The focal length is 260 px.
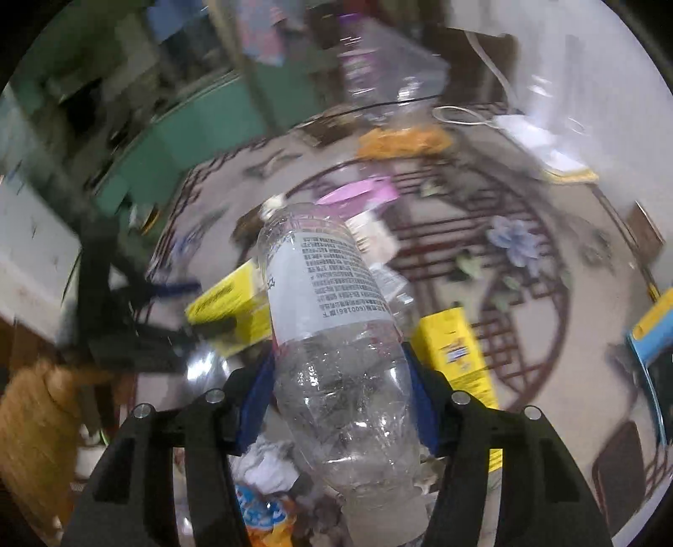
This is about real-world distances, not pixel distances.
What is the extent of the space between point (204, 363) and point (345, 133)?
0.465m

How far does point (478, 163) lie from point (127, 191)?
7.631ft

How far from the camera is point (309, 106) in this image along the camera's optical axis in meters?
0.938

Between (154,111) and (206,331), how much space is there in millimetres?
3087

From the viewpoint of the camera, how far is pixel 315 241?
11.9 centimetres

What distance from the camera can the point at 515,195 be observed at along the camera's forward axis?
30.1cm

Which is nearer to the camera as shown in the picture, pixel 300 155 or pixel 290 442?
pixel 290 442

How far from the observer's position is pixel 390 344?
0.334 ft

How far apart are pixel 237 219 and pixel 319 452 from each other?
38.7 cm

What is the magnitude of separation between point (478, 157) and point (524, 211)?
0.451 ft

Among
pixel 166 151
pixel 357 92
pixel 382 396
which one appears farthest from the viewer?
pixel 166 151

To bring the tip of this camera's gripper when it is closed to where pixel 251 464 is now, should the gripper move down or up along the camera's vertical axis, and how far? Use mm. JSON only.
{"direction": "down", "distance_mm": 111}

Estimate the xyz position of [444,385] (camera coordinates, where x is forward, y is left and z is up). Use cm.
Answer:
(8.5, -4.0, -3.8)

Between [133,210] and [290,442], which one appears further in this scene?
[133,210]

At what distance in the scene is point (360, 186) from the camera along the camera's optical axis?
296mm

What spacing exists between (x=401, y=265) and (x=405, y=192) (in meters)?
0.124

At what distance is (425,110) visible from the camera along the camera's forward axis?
1.067 feet

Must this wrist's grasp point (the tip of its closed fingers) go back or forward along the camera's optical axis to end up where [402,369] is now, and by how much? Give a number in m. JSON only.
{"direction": "back", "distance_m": 0.034}

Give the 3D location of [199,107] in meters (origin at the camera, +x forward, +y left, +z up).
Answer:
(1.761, 1.303, 1.663)

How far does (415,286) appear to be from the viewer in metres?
0.267

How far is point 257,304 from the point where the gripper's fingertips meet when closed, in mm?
98

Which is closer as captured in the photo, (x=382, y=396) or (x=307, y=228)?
(x=382, y=396)

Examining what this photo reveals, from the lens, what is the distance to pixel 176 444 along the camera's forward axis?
60 millimetres

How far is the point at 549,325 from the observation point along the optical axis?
206 mm

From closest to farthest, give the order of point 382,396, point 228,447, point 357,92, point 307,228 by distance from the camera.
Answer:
point 228,447 → point 382,396 → point 307,228 → point 357,92

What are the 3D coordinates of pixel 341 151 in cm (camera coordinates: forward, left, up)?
(43.2, -0.8, 24.3)

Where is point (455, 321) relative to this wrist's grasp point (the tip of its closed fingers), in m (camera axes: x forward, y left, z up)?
(0.051, -0.088, 0.008)
